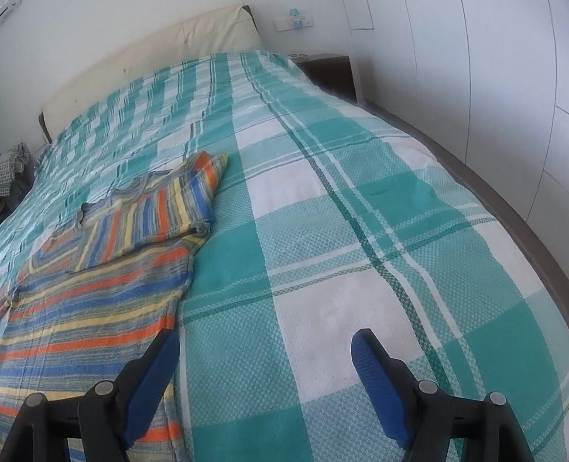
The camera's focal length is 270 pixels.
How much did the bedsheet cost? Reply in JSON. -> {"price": null, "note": "can't tell from the photo"}
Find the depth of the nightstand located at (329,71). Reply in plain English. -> Estimated at 138 cm.
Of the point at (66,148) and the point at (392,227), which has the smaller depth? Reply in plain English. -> Pretty sure it's the point at (392,227).
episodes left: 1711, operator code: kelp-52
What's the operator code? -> kelp-52
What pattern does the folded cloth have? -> It has stripes in blue, orange and yellow.
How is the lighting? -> Soft and fairly dim
